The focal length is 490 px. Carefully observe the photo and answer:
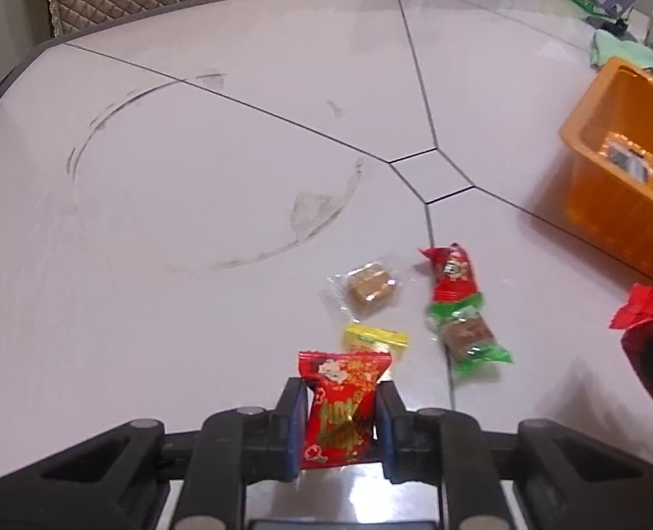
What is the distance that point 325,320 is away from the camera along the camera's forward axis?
0.258 metres

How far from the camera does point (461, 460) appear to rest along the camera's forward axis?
81 mm

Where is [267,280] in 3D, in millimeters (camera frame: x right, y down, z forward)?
(-33, 8, 271)

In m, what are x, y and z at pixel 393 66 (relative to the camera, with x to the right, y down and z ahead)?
(0.062, -0.188, 0.429)

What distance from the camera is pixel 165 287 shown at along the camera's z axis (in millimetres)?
263

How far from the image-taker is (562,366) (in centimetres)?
24.8

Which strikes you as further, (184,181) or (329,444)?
(184,181)

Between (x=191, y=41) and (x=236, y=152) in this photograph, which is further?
(x=191, y=41)

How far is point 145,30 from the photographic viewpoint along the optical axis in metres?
0.455

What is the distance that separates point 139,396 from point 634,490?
22.0 cm

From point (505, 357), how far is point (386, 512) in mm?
98

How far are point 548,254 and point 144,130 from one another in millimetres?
307

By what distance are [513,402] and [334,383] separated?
13.0cm

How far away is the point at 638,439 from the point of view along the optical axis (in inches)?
8.71

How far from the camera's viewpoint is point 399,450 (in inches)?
3.91

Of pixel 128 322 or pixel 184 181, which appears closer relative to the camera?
pixel 128 322

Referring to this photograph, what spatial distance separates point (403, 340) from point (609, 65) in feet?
1.060

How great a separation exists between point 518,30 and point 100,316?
0.562 metres

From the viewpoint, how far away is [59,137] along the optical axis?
34.1cm

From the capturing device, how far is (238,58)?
0.420 m

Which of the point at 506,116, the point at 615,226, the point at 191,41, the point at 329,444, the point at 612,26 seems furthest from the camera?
the point at 612,26

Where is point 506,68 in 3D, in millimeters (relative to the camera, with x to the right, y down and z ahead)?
(185, -205, 452)

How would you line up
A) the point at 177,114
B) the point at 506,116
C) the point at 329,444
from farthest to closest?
the point at 506,116
the point at 177,114
the point at 329,444
